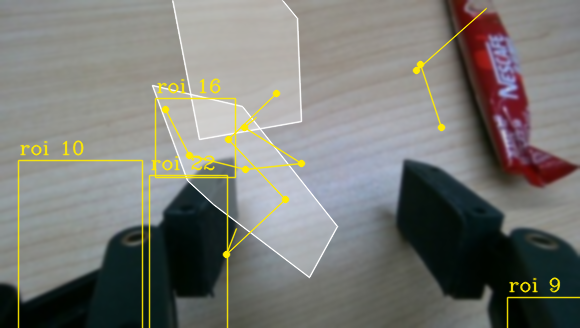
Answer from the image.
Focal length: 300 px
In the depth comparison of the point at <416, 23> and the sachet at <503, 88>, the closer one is the sachet at <503, 88>.
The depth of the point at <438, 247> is 3in.
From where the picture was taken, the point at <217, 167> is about 3in away.
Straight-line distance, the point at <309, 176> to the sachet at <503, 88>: 3in.
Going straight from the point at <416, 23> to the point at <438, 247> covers 6in.
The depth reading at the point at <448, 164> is 5in.
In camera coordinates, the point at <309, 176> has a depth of 5in.
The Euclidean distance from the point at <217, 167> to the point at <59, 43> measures 5in.
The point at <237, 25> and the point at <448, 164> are 5in apart.
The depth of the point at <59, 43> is 6in.
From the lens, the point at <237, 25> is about 6in away.
